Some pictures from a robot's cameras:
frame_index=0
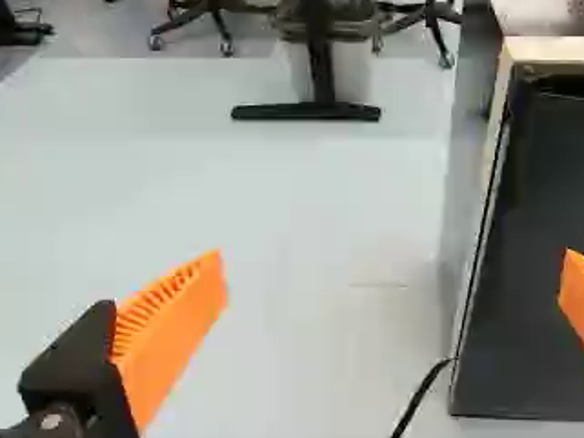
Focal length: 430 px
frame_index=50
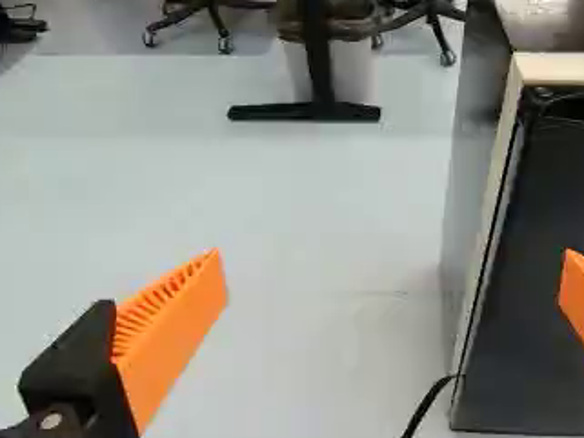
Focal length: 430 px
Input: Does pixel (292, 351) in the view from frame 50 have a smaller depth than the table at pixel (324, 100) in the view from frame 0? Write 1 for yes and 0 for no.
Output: 1
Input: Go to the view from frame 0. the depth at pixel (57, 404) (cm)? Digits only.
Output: 12.4
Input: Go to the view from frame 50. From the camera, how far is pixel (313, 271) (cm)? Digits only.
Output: 118.7
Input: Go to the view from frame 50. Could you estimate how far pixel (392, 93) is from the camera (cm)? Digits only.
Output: 166.7
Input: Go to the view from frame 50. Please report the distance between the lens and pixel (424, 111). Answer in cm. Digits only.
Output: 155.7
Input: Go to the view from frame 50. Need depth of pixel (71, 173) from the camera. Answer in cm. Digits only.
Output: 162.0
